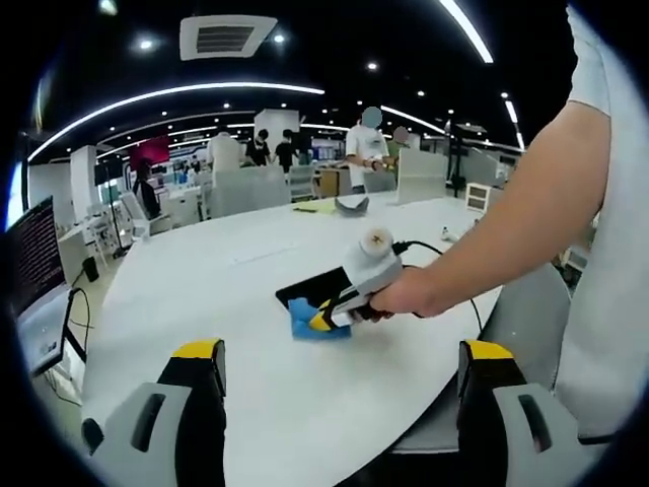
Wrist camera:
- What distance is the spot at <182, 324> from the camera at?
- 34.0 cm
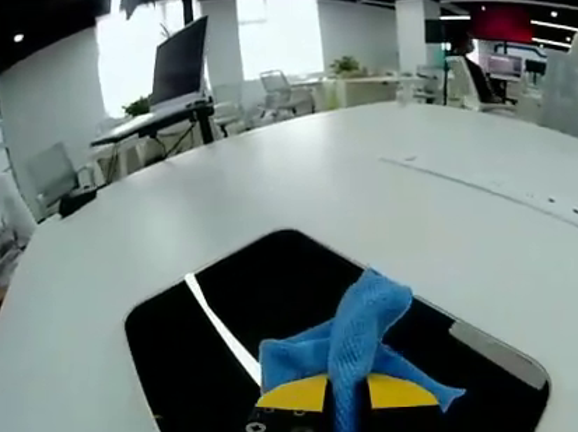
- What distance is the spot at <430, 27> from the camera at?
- 292.4 cm
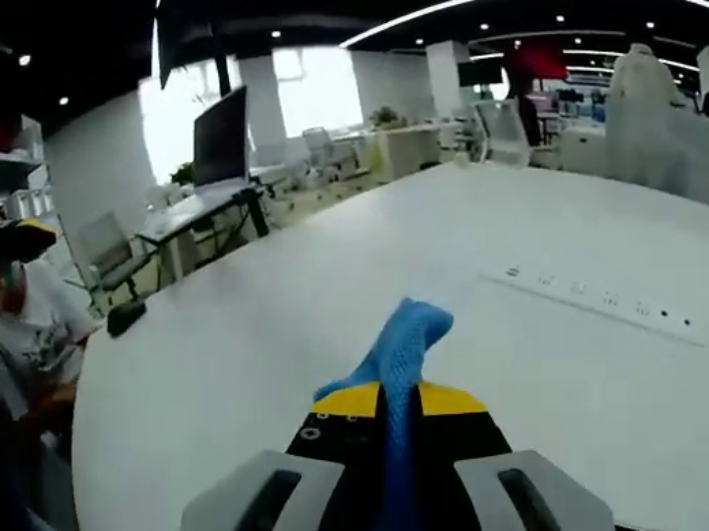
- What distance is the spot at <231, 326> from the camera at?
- 34.5 cm
